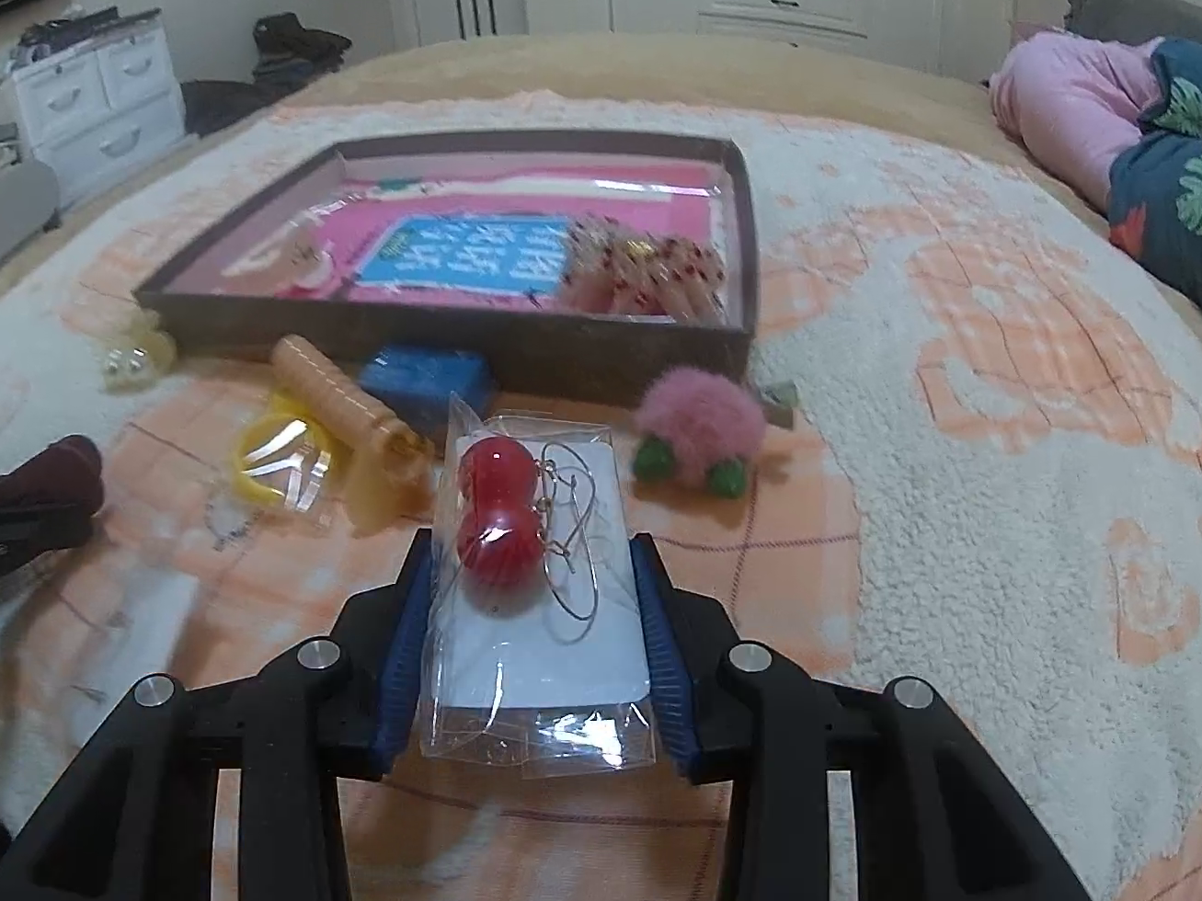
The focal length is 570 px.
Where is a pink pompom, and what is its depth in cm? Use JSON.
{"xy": [701, 430], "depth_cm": 15.6}
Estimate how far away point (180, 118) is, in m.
1.302
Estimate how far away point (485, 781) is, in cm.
10.5
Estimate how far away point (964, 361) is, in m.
0.199
